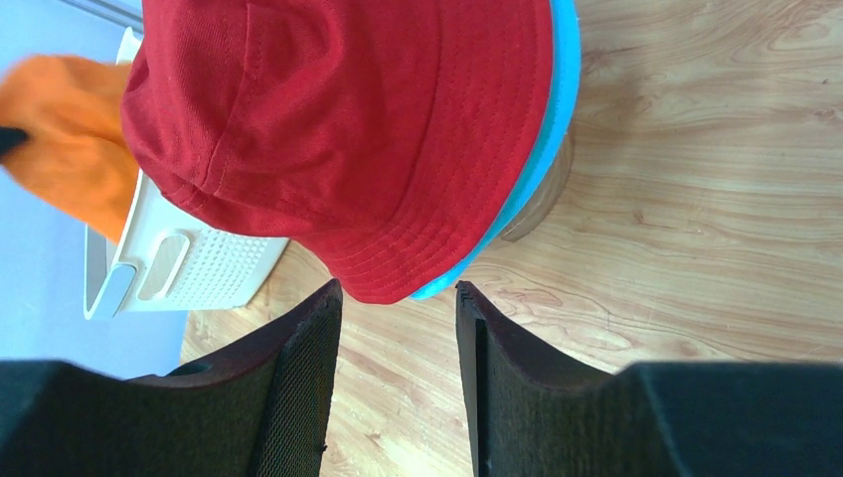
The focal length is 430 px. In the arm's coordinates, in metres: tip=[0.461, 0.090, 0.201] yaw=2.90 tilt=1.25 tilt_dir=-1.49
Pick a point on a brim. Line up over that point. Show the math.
Brim: at (388, 258)
Spot straight below the gripper: (604, 317)
Gap right in the image ≈ -0.058 m
Gap up in the image ≈ 0.027 m
Image right, in the arm's axes = (cos(yaw), sin(yaw)) = (cos(2.90), sin(2.90)) = (-0.971, 0.239)
Image up, in the arm's axes = (-sin(yaw), cos(yaw)) = (-0.239, -0.971)
Move = gap right * image right + gap up * image up = -0.058 * (-0.971, 0.239) + 0.027 * (-0.239, -0.971) = (0.050, -0.040) m
Goal = tip + move = (0.461, 0.090) + (0.050, -0.040) = (0.511, 0.050) m
Distance to move = sqrt(0.050^2 + (-0.040)^2) = 0.064 m
Lined up to begin with (within 0.02 m)? 0.064 >= 0.02, so no
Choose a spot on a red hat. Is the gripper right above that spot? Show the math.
Red hat: at (332, 118)
Spot straight below the gripper: (604, 317)
Gap right in the image ≈ -0.021 m
Gap up in the image ≈ 0.068 m
Image right, in the arm's axes = (cos(yaw), sin(yaw)) = (cos(2.90), sin(2.90)) = (-0.971, 0.239)
Image up, in the arm's axes = (-sin(yaw), cos(yaw)) = (-0.239, -0.971)
Move = gap right * image right + gap up * image up = -0.021 * (-0.971, 0.239) + 0.068 * (-0.239, -0.971) = (0.004, -0.071) m
Goal = tip + move = (0.461, 0.090) + (0.004, -0.071) = (0.465, 0.019) m
Distance to move = sqrt(0.004^2 + (-0.071)^2) = 0.071 m
Lined up (within 0.02 m)? 0.071 >= 0.02, so no
